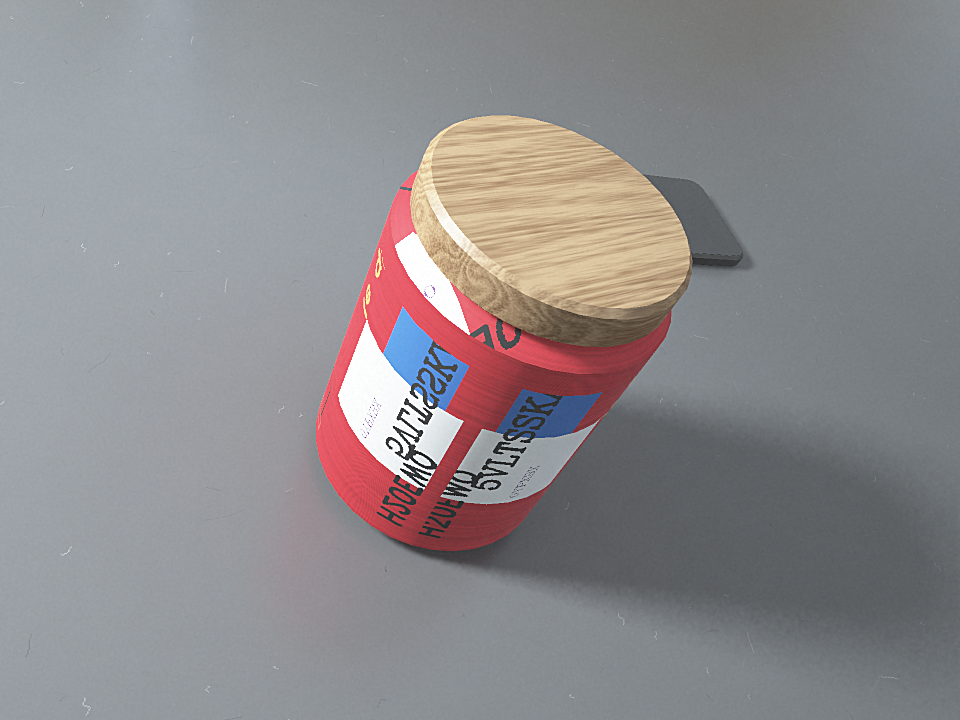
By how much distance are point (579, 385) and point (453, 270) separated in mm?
47

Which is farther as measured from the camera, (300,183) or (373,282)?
(300,183)

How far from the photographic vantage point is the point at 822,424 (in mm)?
420

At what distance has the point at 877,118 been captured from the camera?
2.366 feet

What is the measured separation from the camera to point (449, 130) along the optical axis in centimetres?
23.5

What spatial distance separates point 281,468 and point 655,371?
0.191 meters

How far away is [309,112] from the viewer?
435 mm

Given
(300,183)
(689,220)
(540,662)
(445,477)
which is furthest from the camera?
(689,220)

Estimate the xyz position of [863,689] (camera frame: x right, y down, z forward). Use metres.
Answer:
(0.149, 0.128, 0.323)

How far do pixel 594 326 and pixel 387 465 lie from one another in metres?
0.088

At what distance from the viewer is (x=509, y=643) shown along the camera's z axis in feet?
0.926

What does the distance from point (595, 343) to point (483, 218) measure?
0.044 m

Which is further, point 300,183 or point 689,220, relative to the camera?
point 689,220

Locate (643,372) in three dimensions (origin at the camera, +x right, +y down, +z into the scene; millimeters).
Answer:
(78, 6, 397)

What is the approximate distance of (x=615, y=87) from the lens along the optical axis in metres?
0.580

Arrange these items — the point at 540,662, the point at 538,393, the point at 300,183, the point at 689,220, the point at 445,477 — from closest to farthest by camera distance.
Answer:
the point at 538,393 < the point at 445,477 < the point at 540,662 < the point at 300,183 < the point at 689,220

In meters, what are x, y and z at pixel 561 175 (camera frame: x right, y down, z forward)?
(0.024, -0.054, 0.241)

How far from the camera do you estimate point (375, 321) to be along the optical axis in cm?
24.1

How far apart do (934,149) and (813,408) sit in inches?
16.79

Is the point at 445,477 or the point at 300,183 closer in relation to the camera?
the point at 445,477

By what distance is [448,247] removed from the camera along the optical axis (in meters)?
0.210

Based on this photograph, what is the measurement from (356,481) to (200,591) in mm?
59

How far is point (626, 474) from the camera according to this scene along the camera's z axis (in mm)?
351
